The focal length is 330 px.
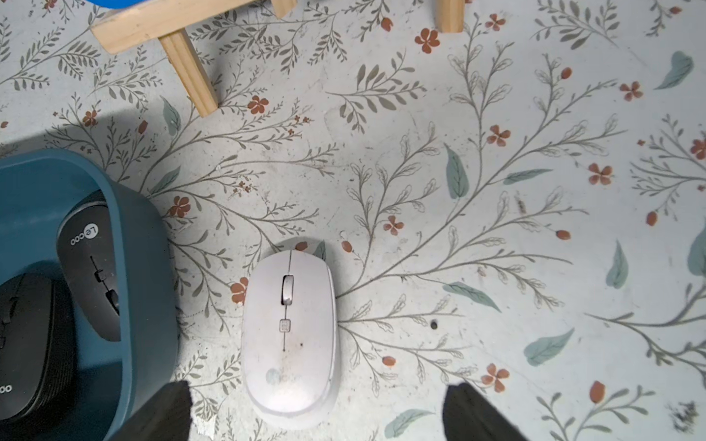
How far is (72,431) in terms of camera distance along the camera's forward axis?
0.195 metres

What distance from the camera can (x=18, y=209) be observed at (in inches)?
8.52

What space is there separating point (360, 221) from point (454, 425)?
0.460 feet

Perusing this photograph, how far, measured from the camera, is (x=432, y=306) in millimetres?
217

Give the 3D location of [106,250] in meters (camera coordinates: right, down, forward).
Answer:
(-0.157, 0.018, 0.195)

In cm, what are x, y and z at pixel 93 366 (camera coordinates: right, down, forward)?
(-18.5, 9.6, 21.8)

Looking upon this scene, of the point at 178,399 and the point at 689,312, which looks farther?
the point at 689,312

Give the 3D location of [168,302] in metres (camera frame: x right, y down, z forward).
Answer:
(-0.121, 0.050, 0.206)

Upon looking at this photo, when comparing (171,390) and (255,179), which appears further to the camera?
(255,179)

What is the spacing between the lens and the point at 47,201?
0.702ft

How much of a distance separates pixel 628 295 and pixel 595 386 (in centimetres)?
5.3

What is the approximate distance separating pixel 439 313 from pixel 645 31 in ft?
0.705

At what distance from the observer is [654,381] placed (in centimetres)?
20.8

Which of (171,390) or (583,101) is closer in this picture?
(171,390)

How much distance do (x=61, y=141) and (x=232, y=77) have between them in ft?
0.484

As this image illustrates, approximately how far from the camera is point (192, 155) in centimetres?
23.4

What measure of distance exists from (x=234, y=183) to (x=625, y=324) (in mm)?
257

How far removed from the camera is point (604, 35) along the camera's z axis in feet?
0.758

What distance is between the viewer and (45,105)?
243 millimetres

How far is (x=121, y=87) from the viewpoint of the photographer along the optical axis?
9.54 inches

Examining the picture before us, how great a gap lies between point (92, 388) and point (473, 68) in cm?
33.5
